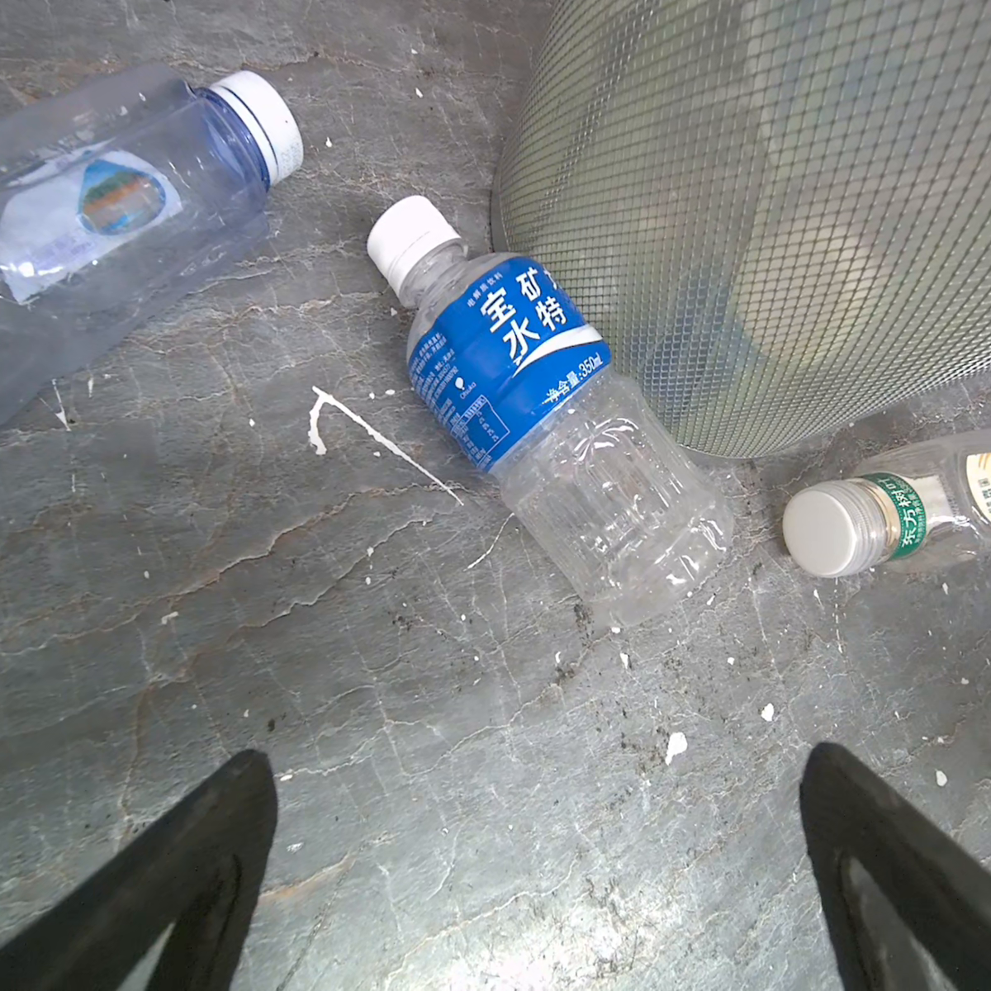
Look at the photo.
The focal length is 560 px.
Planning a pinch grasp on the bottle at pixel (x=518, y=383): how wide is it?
Probably around 5.9 cm.
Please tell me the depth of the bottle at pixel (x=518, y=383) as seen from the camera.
It's 17.9 cm away.
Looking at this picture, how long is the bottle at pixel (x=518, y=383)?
I make the bottle at pixel (x=518, y=383) about 16.0 cm.
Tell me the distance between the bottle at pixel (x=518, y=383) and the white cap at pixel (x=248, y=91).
Close to 13.2 cm.
